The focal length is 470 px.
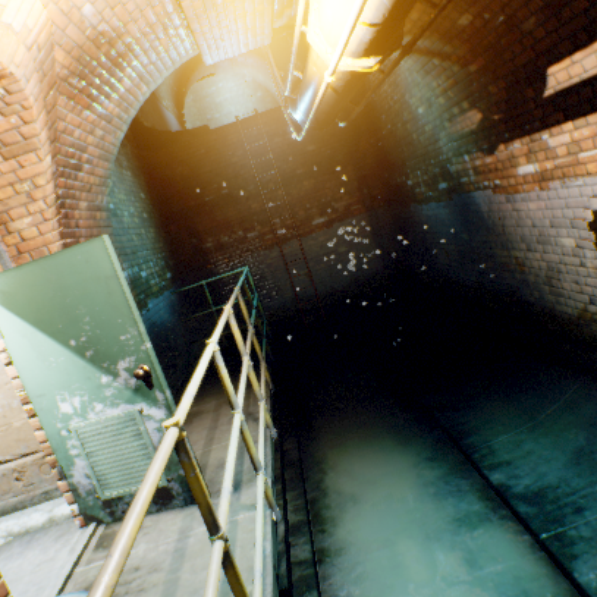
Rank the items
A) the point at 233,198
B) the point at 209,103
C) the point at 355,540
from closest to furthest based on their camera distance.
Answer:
the point at 355,540
the point at 233,198
the point at 209,103

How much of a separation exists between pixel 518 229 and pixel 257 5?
3.52 m

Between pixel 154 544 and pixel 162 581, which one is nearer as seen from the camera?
pixel 162 581

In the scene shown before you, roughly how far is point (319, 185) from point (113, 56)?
636 centimetres

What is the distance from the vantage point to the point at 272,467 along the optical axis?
383cm

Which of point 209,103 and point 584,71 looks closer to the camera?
point 584,71

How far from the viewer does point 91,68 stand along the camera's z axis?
12.6ft

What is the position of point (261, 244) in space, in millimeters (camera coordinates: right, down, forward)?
(-819, -1180, 10157)

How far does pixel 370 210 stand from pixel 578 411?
6538mm

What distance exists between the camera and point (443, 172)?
6.73m

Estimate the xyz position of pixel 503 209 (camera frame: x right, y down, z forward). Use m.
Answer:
(2.30, -1.01, 5.39)

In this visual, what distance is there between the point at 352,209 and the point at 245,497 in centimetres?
769

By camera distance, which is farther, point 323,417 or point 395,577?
point 323,417

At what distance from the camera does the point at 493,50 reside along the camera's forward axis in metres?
4.13

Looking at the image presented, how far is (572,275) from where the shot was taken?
456 cm

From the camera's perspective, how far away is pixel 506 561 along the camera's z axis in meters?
3.45

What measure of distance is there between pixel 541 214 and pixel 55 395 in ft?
15.3

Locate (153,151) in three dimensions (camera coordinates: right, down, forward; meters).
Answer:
(-2.99, -3.01, 9.51)

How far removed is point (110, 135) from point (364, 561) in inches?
188

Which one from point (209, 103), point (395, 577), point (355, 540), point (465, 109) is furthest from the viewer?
point (209, 103)

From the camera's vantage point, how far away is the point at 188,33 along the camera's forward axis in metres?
4.64

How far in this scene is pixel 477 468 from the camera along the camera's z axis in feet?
14.6

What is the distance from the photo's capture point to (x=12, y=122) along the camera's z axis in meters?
3.19
